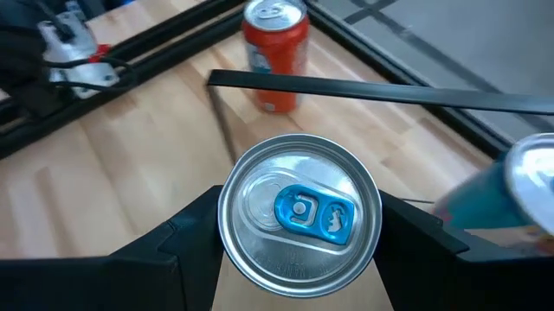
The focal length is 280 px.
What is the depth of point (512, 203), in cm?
11.1
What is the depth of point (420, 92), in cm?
13.6
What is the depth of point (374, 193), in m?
0.090
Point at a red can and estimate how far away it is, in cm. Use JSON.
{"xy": [275, 24], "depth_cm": 25.6}
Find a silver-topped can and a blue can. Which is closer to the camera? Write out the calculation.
Silver-topped can: pixel (299, 204), depth ≈ 8.8 cm
Blue can: pixel (499, 206), depth ≈ 11.8 cm
Comparison: 8.8 < 11.8
Closer: silver-topped can
